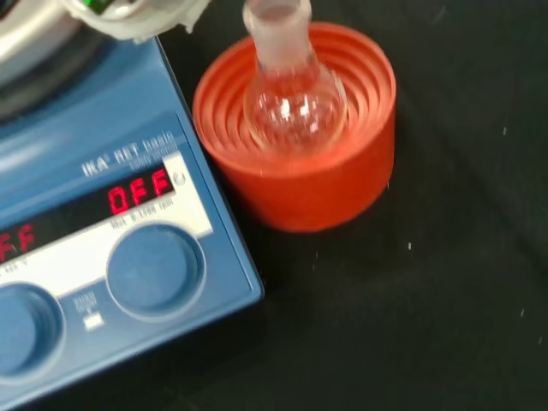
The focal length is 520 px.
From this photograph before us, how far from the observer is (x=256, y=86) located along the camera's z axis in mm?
236

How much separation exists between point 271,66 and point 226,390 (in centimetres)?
13.8

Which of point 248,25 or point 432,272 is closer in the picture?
point 248,25

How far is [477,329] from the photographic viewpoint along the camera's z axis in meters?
0.22

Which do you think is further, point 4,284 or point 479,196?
point 479,196

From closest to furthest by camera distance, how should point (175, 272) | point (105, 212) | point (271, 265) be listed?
point (175, 272), point (105, 212), point (271, 265)

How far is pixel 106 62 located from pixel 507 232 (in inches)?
8.13

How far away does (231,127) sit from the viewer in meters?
0.26

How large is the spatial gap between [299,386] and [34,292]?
4.56 inches

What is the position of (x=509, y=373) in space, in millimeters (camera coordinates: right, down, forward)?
(91, 65, 206)

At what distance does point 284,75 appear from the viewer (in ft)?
0.73

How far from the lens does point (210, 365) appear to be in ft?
0.75

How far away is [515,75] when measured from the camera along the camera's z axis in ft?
0.93

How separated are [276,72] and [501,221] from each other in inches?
4.82

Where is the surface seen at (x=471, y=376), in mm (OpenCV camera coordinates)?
(77, 67, 208)

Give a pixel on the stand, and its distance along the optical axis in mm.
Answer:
(299, 175), 218 mm

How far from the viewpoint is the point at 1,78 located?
230 millimetres

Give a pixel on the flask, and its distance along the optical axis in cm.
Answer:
(292,94), 22.9 cm

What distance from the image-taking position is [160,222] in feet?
0.73
